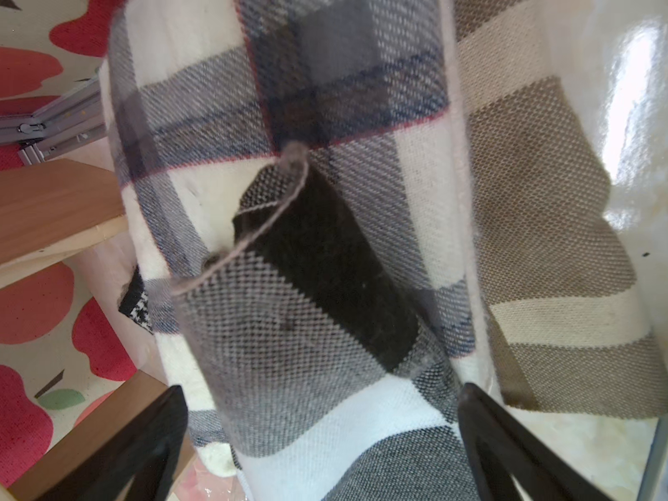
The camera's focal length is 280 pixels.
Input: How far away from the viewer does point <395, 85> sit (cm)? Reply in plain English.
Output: 10.3 centimeters from the camera.
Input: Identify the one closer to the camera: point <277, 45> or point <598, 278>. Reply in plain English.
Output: Point <277, 45>, by the look of it.
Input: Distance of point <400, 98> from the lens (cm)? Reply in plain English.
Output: The camera is 10.5 centimeters from point <400, 98>.
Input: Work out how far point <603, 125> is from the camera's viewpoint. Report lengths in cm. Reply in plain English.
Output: Looks like 15.3 centimeters.
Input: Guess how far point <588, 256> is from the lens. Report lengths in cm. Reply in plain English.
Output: Roughly 15.1 centimeters.
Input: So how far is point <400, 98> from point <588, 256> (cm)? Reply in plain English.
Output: ~12.7 centimeters
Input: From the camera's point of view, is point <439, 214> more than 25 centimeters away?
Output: No.
